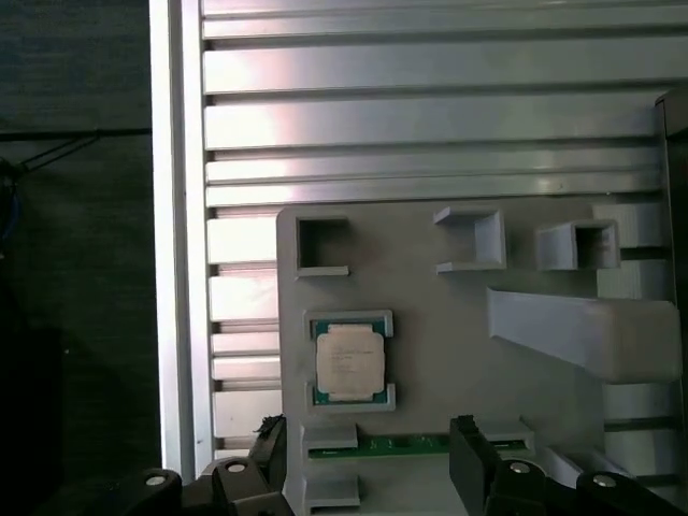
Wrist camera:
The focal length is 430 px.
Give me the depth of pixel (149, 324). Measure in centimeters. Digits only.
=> 112.5
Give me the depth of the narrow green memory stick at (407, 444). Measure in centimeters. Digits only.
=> 27.2
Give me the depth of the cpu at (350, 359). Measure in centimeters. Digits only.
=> 27.2
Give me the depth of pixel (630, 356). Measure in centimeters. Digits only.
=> 14.9
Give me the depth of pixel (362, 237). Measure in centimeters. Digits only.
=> 29.1
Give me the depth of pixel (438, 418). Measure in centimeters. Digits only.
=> 28.6
